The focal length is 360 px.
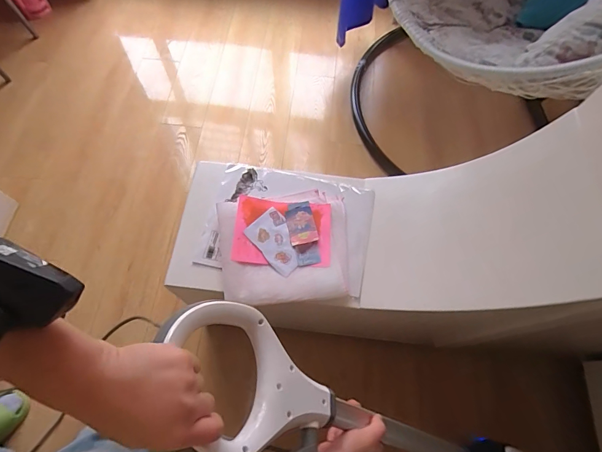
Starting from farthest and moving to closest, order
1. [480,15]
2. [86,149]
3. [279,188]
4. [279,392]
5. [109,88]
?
[109,88] > [86,149] > [480,15] > [279,188] > [279,392]

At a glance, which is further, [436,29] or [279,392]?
[436,29]

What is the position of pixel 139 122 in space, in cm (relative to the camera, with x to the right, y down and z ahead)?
(-64.5, -41.4, 142.3)

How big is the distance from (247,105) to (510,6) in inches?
40.05

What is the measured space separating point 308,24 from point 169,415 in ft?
5.72

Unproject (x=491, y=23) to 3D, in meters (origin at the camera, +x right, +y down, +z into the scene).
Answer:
(0.517, -0.552, 0.967)

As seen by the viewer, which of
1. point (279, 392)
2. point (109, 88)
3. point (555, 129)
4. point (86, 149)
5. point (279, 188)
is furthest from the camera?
point (109, 88)

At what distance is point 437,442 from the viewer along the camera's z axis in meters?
0.59

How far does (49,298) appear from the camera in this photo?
0.790 feet

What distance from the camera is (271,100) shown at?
4.811 ft

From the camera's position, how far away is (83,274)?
1099mm

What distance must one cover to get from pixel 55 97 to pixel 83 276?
0.86m

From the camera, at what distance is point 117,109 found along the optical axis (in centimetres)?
147.9

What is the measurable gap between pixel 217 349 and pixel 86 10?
5.427 feet

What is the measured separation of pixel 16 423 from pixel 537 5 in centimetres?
179.2

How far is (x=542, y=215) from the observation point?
64.7 cm

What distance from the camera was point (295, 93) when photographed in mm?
1394

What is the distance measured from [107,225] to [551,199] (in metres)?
1.26

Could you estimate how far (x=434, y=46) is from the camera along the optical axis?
868 mm

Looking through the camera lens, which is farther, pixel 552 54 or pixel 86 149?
pixel 86 149

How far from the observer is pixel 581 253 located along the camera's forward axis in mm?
595

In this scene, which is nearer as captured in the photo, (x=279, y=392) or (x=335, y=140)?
(x=279, y=392)

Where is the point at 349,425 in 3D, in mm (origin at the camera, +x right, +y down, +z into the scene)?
(63, 256, 456)
